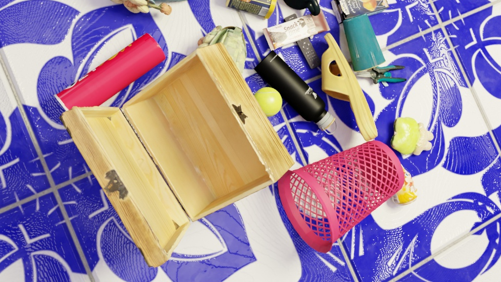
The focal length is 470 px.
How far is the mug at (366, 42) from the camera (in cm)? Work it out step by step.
Edge pixels: (356, 16), (370, 68)
Actual span across the view ≈ 12.6 cm
Apparent span = √((370 − 356)² + (68 − 16)²) = 54 px
Depth = focal length × actual span / apparent span = 470 × 12.6 / 54 = 109.7 cm
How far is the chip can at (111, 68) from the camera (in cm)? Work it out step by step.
Edge pixels: (64, 110), (159, 44)
Actual span across the view ≈ 23.4 cm
Apparent span = √((159 − 64)² + (110 − 44)²) = 116 px
Depth = focal length × actual span / apparent span = 470 × 23.4 / 116 = 94.8 cm
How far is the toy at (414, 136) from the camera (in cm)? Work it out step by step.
Edge pixels: (392, 136), (433, 136)
Actual span across the view ≈ 9.9 cm
Apparent span = 433 − 392 = 41 px
Depth = focal length × actual span / apparent span = 470 × 9.9 / 41 = 113.5 cm
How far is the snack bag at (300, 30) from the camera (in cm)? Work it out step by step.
Edge pixels: (266, 40), (325, 18)
Actual span across the view ≈ 14.6 cm
Apparent span = √((325 − 266)² + (40 − 18)²) = 63 px
Depth = focal length × actual span / apparent span = 470 × 14.6 / 63 = 108.9 cm
